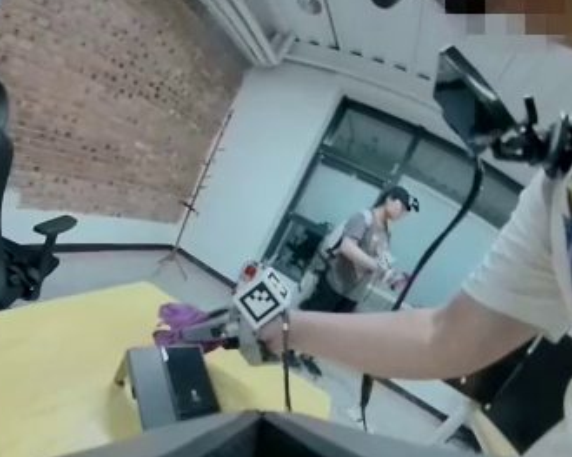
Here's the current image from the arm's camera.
From where this photo was taken, how far away is the surface at 313,188? (Unit: feet) Number only. -> 10.0
How far do you reckon the surface at 449,167 is from the surface at 365,87? (Unit: feet) Number only. -> 3.9
Camera distance of the surface at 449,167? (Unit: feet) Number only. -> 8.8
